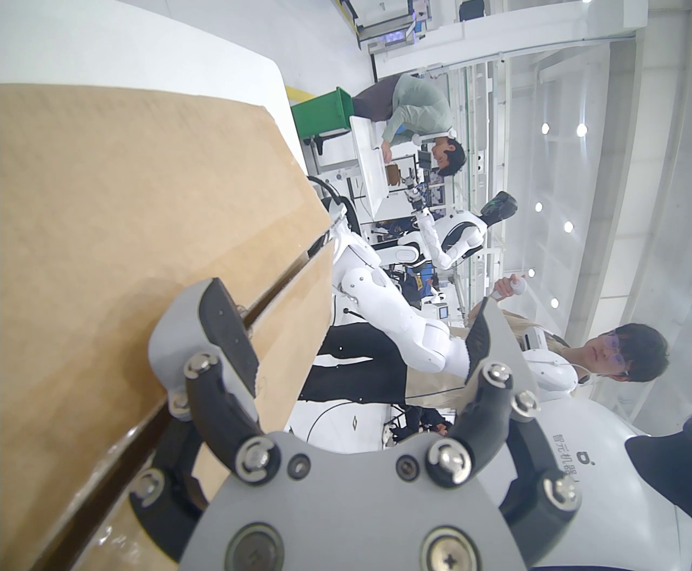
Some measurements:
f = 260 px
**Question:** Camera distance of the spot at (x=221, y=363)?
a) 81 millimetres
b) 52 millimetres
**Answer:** a) 81 millimetres

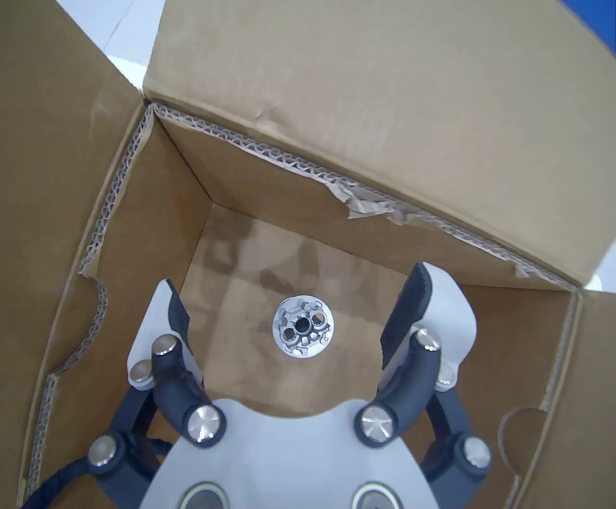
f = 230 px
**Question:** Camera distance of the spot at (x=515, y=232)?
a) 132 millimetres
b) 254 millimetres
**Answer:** a) 132 millimetres

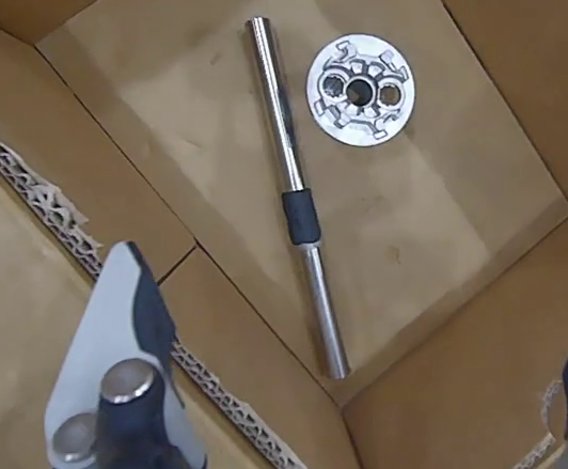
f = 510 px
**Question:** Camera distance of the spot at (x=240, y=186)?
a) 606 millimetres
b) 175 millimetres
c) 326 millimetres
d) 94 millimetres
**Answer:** c) 326 millimetres

